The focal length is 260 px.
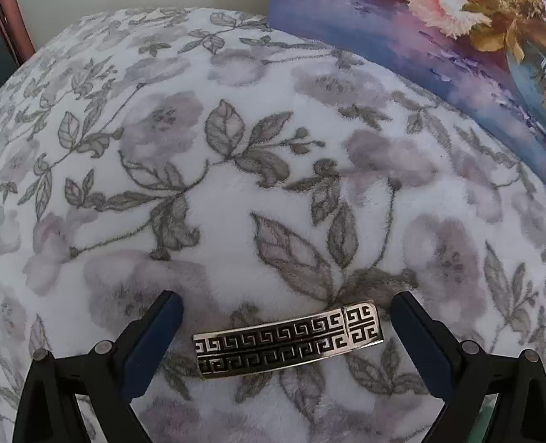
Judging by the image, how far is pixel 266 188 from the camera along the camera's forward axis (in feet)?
0.452

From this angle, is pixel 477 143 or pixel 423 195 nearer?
pixel 423 195

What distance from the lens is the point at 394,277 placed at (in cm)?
12.0

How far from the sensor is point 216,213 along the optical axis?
5.18 inches

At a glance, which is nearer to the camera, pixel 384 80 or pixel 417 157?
pixel 417 157

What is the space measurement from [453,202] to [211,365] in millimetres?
169

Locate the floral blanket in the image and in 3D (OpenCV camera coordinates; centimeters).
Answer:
(244, 206), at (-1.5, -0.8, 13.3)

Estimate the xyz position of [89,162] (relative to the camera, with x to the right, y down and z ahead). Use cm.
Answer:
(-13.1, -4.1, 14.4)

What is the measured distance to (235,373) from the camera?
91 millimetres

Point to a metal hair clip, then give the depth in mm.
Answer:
[290, 346], 95 mm

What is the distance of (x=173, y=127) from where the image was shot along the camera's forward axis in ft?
0.508

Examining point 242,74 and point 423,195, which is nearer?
point 423,195

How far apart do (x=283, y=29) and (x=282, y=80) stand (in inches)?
3.87

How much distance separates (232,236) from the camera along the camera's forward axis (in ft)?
0.418

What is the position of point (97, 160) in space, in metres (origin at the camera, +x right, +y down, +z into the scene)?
(-0.124, -0.042, 0.145)

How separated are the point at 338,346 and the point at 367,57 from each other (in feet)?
0.787

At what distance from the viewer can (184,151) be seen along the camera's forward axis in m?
0.147

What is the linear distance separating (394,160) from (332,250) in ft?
0.254

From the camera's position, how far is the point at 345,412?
3.71 inches
